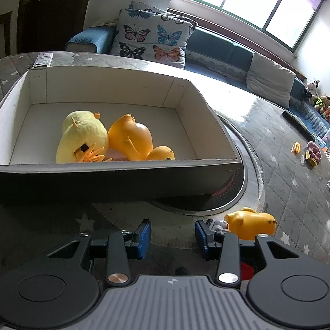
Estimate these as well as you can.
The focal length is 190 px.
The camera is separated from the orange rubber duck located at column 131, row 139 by 197 mm.
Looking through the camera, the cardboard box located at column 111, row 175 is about 152 mm away.
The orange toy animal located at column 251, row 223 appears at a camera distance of 191 mm.
